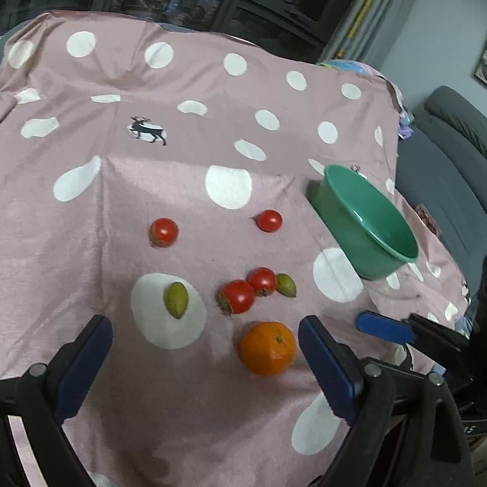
Width across the red tomato at x=238, y=295, please. (Unit: cm) Just the number.
3.3
If you measured from the camera, would the orange or the red tomato at x=238, y=295 be closer?
orange
Please tell me the depth of the yellow-green fruit at x=176, y=299 as seen from the camera. (Unit: cm) Just the number.
19.4
